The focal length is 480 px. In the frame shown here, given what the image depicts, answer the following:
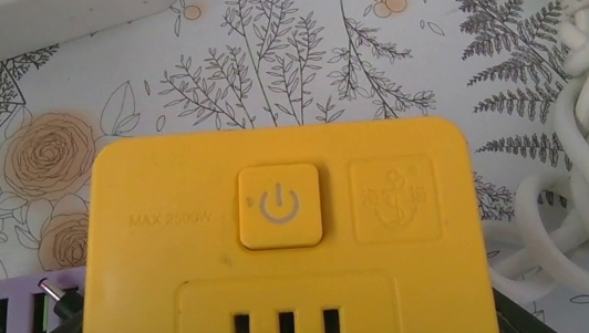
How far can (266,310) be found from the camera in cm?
6.6

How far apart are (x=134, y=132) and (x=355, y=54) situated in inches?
3.96

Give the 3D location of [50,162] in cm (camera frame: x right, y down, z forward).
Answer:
(-10.1, -0.2, 19.5)

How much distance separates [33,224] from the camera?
18.6cm

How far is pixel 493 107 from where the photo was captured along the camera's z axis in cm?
19.6

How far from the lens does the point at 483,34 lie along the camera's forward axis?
0.208m

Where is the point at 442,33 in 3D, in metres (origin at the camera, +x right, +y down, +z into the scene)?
(0.066, -0.059, 0.209)

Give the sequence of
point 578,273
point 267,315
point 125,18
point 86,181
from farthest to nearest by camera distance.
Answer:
point 125,18 → point 86,181 → point 578,273 → point 267,315

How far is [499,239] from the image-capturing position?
17.6cm

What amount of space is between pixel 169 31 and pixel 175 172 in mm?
161

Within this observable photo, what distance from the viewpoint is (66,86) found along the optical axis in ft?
0.677

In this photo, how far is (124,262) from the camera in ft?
0.226

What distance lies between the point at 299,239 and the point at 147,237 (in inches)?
0.87

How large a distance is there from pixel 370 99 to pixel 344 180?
0.134 metres

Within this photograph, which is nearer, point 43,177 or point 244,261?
point 244,261

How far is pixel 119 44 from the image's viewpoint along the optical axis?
0.213 meters

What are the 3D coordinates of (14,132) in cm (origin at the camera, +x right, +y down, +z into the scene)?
(-11.9, -1.5, 20.0)

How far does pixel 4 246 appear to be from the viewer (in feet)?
0.603

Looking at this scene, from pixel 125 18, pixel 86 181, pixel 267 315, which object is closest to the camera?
pixel 267 315

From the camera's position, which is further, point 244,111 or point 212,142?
point 244,111

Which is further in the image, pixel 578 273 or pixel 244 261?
pixel 578 273

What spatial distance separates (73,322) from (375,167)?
54 millimetres
